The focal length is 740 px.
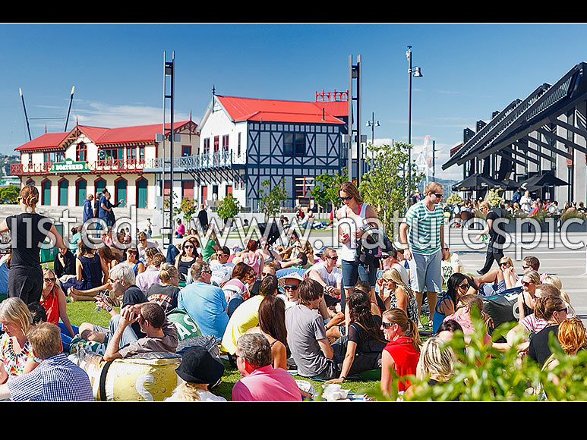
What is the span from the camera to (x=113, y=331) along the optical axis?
5.37 m

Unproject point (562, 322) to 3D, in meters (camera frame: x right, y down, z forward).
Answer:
(1.69, 0.64, 4.74)

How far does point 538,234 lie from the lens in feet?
71.8

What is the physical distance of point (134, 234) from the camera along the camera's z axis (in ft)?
65.6

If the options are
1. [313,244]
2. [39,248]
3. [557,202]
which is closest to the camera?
[39,248]

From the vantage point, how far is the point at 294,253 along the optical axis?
39.2 feet

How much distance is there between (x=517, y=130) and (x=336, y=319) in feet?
55.3

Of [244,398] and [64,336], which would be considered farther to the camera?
[64,336]

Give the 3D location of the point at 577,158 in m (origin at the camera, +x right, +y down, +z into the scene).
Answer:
(10.21, -2.20, 27.17)

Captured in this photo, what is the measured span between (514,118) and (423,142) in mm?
7937

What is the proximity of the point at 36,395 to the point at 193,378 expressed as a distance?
916mm

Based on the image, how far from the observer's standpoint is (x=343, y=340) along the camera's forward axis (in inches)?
225

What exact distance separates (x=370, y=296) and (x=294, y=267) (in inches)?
156

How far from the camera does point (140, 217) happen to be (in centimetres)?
3369

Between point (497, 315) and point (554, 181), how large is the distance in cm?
2140

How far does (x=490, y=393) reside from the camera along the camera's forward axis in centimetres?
296

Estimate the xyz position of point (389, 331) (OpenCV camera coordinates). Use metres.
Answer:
(0.61, 0.70, 4.71)

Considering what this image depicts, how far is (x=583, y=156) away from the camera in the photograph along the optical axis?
88.3ft

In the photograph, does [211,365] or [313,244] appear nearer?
[211,365]

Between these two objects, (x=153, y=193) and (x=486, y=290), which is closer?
(x=486, y=290)

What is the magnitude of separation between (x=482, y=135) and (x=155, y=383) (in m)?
23.6

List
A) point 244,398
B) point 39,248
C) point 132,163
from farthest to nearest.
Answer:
1. point 132,163
2. point 39,248
3. point 244,398

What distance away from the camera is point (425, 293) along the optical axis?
25.7 ft
